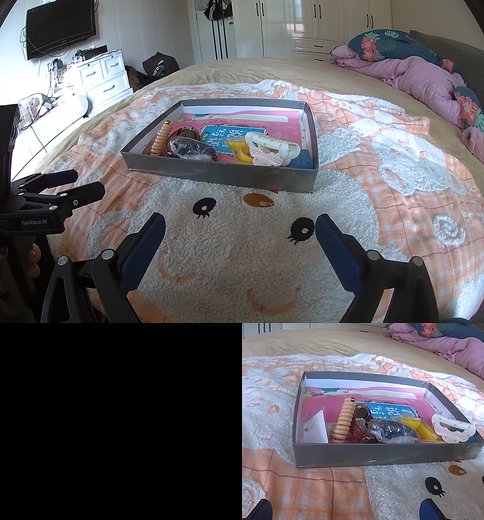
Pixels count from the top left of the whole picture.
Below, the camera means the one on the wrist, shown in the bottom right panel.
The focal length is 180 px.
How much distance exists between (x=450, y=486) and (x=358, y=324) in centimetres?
272.8

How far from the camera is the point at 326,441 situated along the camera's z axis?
0.207 metres

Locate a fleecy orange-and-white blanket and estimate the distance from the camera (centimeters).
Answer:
(292, 488), 17.1 centimeters

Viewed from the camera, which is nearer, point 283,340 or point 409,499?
point 409,499

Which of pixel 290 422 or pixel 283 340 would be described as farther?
pixel 283 340

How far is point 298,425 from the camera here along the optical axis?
9.51 inches

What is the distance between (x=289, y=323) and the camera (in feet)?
7.287

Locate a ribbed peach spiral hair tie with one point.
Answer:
(343, 422)

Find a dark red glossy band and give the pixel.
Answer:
(357, 431)

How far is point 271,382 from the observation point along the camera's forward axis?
37.8 cm

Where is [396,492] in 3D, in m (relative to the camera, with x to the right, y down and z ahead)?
(0.040, 0.079, 0.194)

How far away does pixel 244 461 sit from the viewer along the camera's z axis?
18.2 cm

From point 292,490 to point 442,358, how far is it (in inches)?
54.81

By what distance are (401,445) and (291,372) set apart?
1.245 ft

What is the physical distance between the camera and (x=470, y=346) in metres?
1.033

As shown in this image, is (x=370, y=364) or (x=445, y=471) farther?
(x=370, y=364)

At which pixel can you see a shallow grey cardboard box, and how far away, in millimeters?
(383, 457), 221 millimeters

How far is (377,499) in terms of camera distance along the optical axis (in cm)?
18.3

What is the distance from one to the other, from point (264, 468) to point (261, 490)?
0.031m

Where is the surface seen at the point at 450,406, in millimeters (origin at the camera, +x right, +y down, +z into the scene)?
(191, -38, 364)

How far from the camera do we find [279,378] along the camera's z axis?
0.413 m
